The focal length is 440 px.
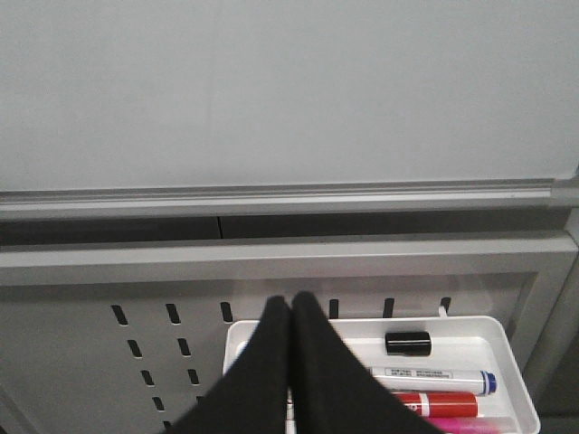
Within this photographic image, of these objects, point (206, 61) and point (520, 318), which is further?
point (520, 318)

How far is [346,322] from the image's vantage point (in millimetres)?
352

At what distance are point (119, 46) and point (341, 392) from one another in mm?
234

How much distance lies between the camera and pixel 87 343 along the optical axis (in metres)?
0.386

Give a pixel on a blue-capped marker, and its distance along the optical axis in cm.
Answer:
[434, 381], 32.8 cm

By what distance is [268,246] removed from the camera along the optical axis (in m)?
0.313

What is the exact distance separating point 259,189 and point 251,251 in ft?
0.148

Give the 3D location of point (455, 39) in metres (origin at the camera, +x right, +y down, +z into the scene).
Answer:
(0.093, -0.093, 0.248)

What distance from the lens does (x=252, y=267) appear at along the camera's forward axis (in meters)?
0.321

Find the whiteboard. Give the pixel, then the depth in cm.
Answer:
(289,90), 26.8 cm

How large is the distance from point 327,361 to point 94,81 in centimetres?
23.8

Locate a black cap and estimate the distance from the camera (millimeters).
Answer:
(407, 342), 353 millimeters

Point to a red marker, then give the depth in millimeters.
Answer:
[443,403], 318 millimeters

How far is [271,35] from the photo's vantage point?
0.245m

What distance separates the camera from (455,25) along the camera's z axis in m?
0.243

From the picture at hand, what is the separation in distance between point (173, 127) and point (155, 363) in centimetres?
23.2

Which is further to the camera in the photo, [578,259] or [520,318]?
[520,318]

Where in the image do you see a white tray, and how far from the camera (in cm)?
(470, 328), 35.8 cm

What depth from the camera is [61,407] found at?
454 mm

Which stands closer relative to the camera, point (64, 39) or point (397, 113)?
point (64, 39)

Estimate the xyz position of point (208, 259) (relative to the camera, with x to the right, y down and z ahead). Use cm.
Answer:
(-5.5, 3.7, 31.3)

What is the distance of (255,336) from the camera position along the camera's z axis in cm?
9.0
